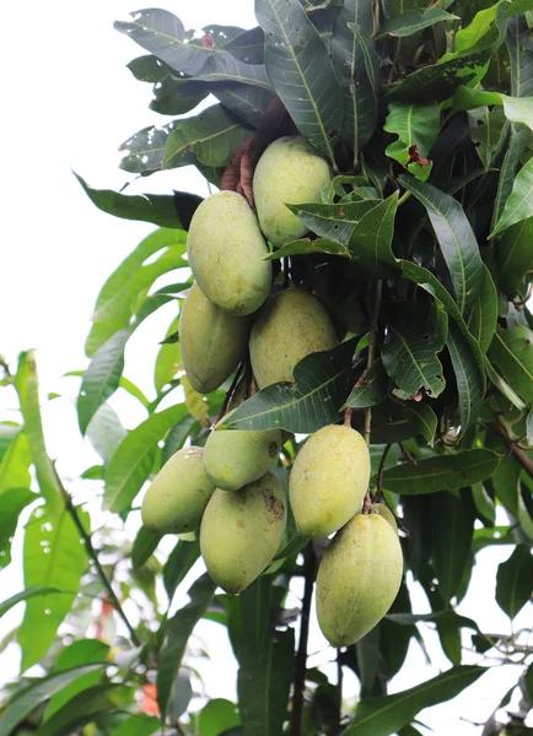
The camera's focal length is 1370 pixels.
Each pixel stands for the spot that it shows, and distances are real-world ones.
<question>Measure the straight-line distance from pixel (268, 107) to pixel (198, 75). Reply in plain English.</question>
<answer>Measured in 3D, the distance from pixel (268, 107) to pixel (198, 75) is 6.4 cm.</answer>
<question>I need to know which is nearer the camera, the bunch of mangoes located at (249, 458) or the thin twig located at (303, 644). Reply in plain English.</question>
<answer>When the bunch of mangoes located at (249, 458) and the thin twig located at (303, 644) are compared by distance to the camera, the closer is the bunch of mangoes.</answer>
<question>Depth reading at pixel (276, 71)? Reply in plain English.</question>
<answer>From the look of it, pixel (276, 71) is 110.7 cm from the camera.</answer>
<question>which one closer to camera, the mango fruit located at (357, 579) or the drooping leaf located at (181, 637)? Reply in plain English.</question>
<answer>Comparing the mango fruit located at (357, 579) with the drooping leaf located at (181, 637), the nearer to the camera is the mango fruit.</answer>
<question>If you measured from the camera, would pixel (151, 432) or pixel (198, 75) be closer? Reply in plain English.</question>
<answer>Looking at pixel (151, 432) and pixel (198, 75), what sits nearer the lens is pixel (198, 75).</answer>
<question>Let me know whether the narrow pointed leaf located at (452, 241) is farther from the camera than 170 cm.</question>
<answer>Nope.</answer>
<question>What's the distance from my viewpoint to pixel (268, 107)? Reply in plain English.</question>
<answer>From the lens, pixel (268, 107) is about 115.4 cm away.</answer>
